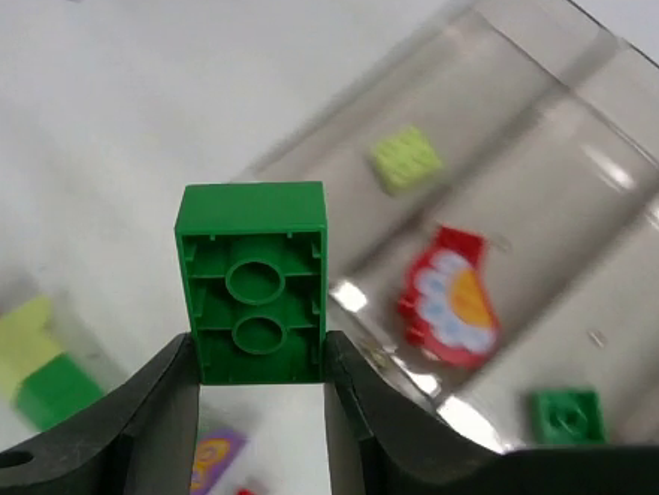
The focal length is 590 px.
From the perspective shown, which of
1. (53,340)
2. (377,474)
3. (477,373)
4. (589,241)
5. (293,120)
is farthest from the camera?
(293,120)

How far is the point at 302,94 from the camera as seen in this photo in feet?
1.345

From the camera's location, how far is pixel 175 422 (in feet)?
0.352

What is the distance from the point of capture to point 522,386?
13.92 inches

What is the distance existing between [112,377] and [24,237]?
0.377 feet

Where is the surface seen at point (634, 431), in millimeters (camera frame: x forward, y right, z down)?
(345, 173, 105)

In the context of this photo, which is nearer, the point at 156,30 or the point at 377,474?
the point at 377,474

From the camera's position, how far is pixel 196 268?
12.7 cm

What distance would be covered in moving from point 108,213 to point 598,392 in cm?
32.4

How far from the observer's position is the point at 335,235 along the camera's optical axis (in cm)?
38.0

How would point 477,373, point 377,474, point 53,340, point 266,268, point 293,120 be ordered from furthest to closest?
point 293,120, point 477,373, point 53,340, point 266,268, point 377,474

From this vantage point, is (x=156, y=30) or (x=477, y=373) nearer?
(x=477, y=373)

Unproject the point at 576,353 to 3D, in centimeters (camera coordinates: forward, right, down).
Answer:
(35.9, 14.6, 6.3)

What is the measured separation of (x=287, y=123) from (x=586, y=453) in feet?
1.257

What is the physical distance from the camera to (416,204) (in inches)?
15.21

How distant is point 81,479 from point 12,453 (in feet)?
0.063

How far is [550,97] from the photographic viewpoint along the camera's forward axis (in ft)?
1.340

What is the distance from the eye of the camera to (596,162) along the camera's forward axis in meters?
0.394

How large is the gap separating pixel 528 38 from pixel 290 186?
345mm

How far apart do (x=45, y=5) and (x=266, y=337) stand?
0.407 meters

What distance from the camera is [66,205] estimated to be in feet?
1.266

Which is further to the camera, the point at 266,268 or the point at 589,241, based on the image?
the point at 589,241

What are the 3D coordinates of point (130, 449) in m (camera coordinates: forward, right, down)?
(0.077, -0.027, 0.027)
